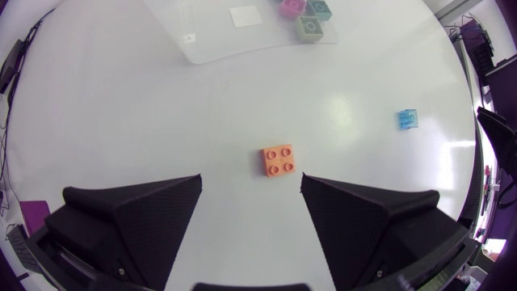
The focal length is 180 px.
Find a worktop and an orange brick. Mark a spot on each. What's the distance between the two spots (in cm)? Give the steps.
Worktop: at (121, 105), depth ≈ 20.0 cm
Orange brick: at (278, 160), depth ≈ 19.4 cm
Offset in the image plane ≈ 21.3 cm
Depth offset = 20.0 − 19.4 = 0.6 cm
Straight-line distance = √(offset in the image plane² + depth offset²) = √(21.3² + 0.6²) = 21.3 cm
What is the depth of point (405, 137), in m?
0.236
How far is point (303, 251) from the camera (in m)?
0.200
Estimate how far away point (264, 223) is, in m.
0.201
